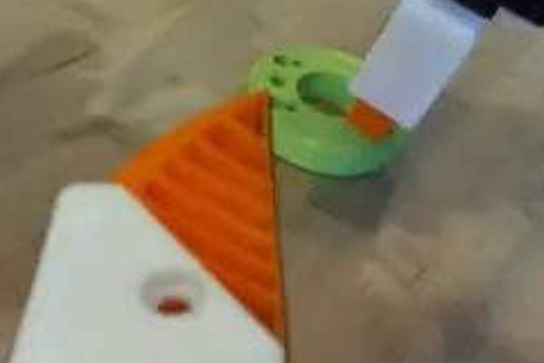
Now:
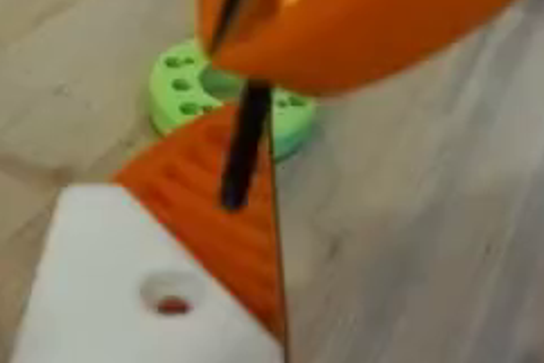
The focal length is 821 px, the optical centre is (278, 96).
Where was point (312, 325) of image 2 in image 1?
[387, 349]
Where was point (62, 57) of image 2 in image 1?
[181, 48]
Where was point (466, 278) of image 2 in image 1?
out of view
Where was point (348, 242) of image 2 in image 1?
[436, 269]
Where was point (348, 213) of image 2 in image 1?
[439, 240]
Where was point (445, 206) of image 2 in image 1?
[537, 250]
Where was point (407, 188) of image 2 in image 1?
[500, 226]
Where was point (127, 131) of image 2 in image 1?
hidden
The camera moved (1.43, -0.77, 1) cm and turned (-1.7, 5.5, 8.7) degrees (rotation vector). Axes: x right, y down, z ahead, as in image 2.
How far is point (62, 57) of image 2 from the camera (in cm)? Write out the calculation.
Same point in image 1: (181, 48)
Lens distortion: small
With the camera's turn undone = (181, 48) rotated by (1.7, -5.5, -8.7) degrees = (92, 44)
Parallax in x = 92 - 62 = 30 px
Pixels from centre = 92 - 278 = -186 px
Depth = (focal length * move right - pixels from centre * move ahead) / parallax = (821 * 1.43 - (-186) * 1) / 30 = (1174.03 - (-186)) / 30 = 1360.03 / 30 = 45.3 cm
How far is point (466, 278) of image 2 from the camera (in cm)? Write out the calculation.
Same point in image 1: out of view, so can't triangulate
Depth by eye ~ 37.8 cm
